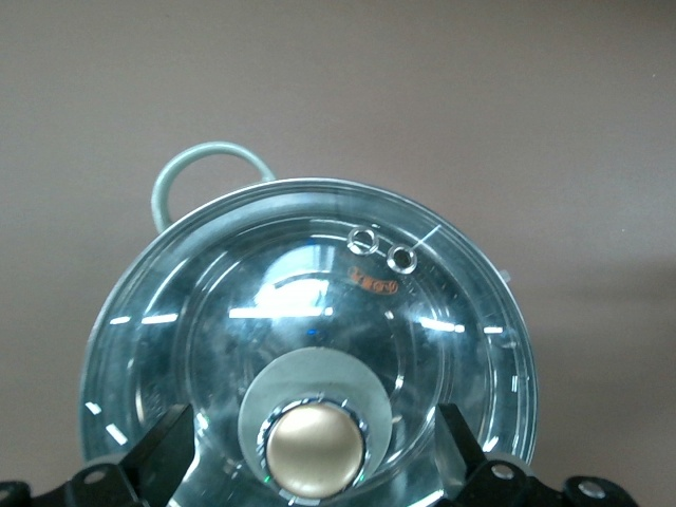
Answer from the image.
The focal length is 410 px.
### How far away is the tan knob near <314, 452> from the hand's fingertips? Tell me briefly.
The Euclidean distance from the gripper fingertips to the tan knob near <314, 452> is 0.015 metres.

